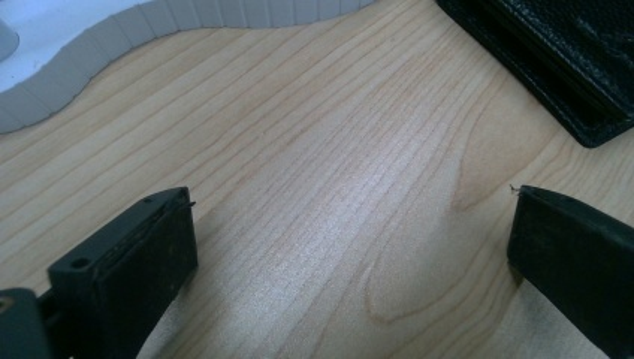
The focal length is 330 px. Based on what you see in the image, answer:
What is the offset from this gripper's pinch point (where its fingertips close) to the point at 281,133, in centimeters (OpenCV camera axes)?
(-2.2, -2.4, 0.1)

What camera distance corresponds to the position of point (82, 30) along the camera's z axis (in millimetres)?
119

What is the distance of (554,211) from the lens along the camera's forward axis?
0.230ft

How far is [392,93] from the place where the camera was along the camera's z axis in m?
0.122

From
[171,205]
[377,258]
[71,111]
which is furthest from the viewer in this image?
[71,111]

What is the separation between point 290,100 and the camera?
0.121m

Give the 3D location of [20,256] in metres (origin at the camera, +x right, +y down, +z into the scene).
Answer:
(-0.089, 0.023, 0.096)

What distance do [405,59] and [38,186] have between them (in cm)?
14.0

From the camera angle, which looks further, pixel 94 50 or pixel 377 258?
pixel 94 50

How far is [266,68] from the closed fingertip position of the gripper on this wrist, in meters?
0.062

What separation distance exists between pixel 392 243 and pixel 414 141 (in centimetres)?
3.8

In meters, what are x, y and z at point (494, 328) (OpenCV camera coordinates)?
(0.047, 0.040, 0.086)

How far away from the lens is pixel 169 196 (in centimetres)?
7.5

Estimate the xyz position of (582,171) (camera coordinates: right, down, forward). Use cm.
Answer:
(8.8, -0.3, 10.7)

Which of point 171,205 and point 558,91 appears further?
point 558,91

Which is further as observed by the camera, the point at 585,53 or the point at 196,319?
the point at 585,53

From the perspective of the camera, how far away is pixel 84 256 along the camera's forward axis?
5.4cm

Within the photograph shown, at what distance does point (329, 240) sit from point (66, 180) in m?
0.090

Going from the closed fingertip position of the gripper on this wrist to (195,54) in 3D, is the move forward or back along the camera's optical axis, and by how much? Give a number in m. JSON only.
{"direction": "forward", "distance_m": 0.019}

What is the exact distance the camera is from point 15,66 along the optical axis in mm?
111

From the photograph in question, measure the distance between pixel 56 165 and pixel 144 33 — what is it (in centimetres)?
6.2

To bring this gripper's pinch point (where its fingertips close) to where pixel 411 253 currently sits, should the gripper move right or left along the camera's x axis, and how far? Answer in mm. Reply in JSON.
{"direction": "right", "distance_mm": 18}

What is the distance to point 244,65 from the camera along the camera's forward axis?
130mm

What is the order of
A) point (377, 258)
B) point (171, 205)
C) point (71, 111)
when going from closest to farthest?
point (171, 205), point (377, 258), point (71, 111)

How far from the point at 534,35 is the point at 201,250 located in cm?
13.3

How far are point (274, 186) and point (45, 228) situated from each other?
72mm

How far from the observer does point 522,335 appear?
8.5 cm
